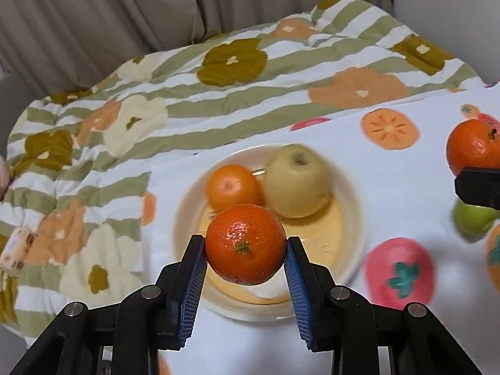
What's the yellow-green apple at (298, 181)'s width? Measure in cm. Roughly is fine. Approximately 7 centimeters.
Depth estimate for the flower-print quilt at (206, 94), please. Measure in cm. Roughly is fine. Roughly 82 centimeters from the viewpoint.
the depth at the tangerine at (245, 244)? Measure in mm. About 104 millimeters from the camera.
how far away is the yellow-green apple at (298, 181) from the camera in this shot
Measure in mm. 235 millimeters, roughly.
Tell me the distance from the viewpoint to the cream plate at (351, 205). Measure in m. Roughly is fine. It's about 0.25 meters away.
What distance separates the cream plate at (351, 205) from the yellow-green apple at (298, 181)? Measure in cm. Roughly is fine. My estimate is 6 centimeters.
